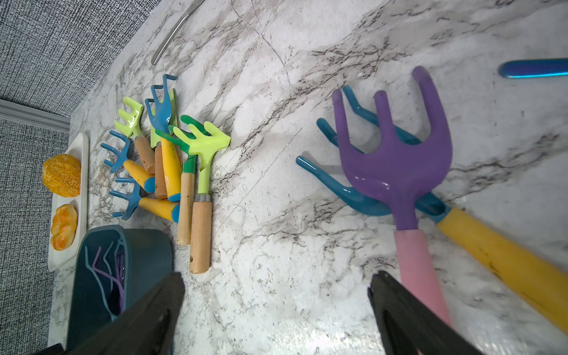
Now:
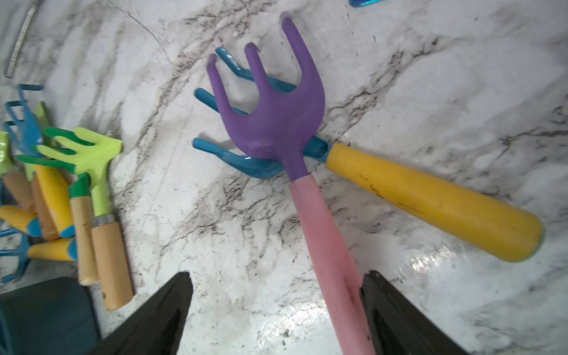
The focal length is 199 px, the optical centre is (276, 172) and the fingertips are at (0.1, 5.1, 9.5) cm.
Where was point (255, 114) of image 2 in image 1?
[373, 156]
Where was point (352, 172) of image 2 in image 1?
[470, 242]
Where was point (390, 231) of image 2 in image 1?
[494, 312]
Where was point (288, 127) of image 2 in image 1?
[406, 177]
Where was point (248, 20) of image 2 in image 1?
[377, 65]
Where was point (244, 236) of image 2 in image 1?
[324, 256]
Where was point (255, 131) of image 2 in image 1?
[369, 171]
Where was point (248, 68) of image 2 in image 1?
[371, 110]
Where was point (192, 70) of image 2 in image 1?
[309, 96]
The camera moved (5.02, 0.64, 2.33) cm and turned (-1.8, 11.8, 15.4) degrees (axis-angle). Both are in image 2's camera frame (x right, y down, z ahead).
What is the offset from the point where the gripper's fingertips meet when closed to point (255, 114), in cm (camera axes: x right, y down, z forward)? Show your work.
In image 1: (373, 156)
Lens distortion: small
Without the rotation = (373, 156) rotated by (1.8, -11.8, -15.4) degrees = (319, 133)
Shift in x = 319 − 255 = 64 px
Pixels from centre = 319 − 276 = 43 px
Depth = (focal length × move right − pixels from centre × move ahead) / shift = (199 × 5.02 − 43 × 2.33) / 64 = (998.98 − 100.19) / 64 = 898.79 / 64 = 14.0 cm
Right of the camera ≈ -1.4 cm
Down from the camera ≈ -3.8 cm
From the fingertips = (right, down, depth) − fingertips = (-1.4, -3.8, 14.0) − (0.1, 5.1, 9.5) = (-1.5, -8.9, 4.5) cm
If I closed now, would that point be between the fingertips? no
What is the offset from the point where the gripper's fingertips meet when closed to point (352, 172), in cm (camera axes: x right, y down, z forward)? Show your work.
In image 1: (470, 242)
Lens distortion: small
Without the rotation = (470, 242) rotated by (1.8, -11.8, -15.4) degrees = (410, 185)
Shift in x = 410 − 352 = 58 px
Pixels from centre = 410 − 276 = 134 px
Depth = (focal length × move right − pixels from centre × move ahead) / shift = (199 × 5.02 − 134 × 2.33) / 58 = (998.98 − 312.22) / 58 = 686.76 / 58 = 11.8 cm
Right of the camera = (x − centre x) × depth / focal length = (352 − 276) × 11.8 / 199 = 4.5 cm
Down from the camera = (y − centre y) × depth / focal length = (172 − 172) × 11.8 / 199 = 0.0 cm
From the fingertips = (right, down, depth) − fingertips = (4.5, 0.0, 11.8) − (0.1, 5.1, 9.5) = (4.4, -5.1, 2.3) cm
If I closed now, would that point be between the fingertips? no
